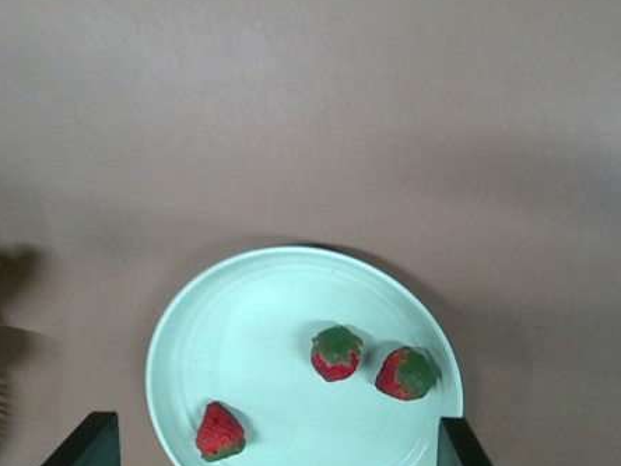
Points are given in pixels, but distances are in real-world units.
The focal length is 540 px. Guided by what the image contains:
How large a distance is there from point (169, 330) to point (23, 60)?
0.632 feet

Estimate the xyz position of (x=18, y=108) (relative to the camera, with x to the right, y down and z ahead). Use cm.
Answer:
(-18.6, -8.0, 34.7)

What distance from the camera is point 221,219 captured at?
34.3 centimetres

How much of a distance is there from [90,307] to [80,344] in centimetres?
3.1

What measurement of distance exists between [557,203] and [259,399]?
22.4 centimetres

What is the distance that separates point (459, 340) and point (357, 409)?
80 millimetres

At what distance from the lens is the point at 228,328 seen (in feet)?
1.158

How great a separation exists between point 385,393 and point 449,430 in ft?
0.626

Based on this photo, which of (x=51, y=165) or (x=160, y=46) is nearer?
(x=160, y=46)

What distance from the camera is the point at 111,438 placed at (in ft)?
0.473

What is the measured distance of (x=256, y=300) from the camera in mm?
345

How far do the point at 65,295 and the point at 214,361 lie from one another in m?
0.114

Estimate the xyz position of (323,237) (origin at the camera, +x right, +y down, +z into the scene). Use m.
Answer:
(0.008, 0.003, 0.335)

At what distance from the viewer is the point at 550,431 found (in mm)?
339

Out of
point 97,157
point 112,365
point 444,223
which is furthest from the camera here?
point 112,365

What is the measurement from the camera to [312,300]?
0.340m

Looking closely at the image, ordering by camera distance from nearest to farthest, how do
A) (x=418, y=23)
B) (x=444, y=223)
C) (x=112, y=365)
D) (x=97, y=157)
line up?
(x=418, y=23)
(x=444, y=223)
(x=97, y=157)
(x=112, y=365)

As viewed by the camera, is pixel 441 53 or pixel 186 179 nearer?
pixel 441 53

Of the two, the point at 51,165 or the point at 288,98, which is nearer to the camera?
the point at 288,98

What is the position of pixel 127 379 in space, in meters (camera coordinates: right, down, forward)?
(-0.128, 0.103, 0.378)

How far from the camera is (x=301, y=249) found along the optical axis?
312 mm

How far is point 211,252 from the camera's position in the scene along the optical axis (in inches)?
13.72

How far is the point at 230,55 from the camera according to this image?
0.321m
